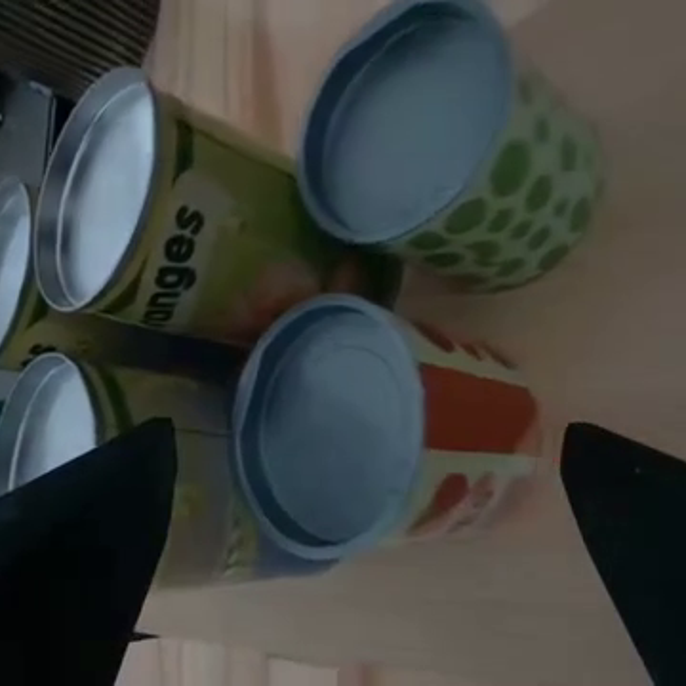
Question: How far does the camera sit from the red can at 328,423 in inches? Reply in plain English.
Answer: The distance from the camera to the red can at 328,423 is 6.4 in.

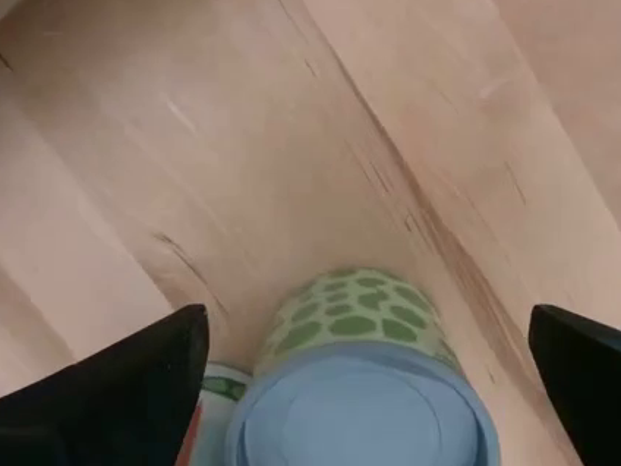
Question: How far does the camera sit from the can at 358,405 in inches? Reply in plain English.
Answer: The distance from the camera to the can at 358,405 is 4.7 in.

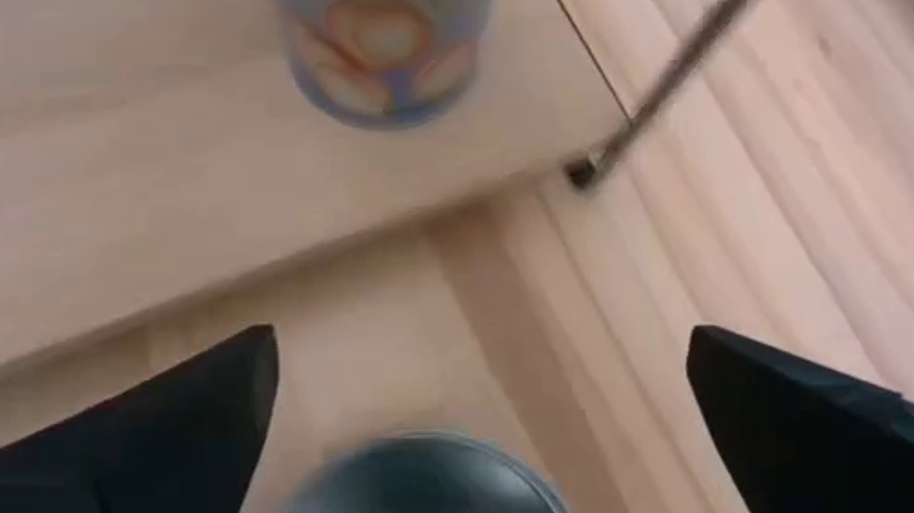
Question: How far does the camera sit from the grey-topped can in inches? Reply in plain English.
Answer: The distance from the camera to the grey-topped can is 7.3 in.

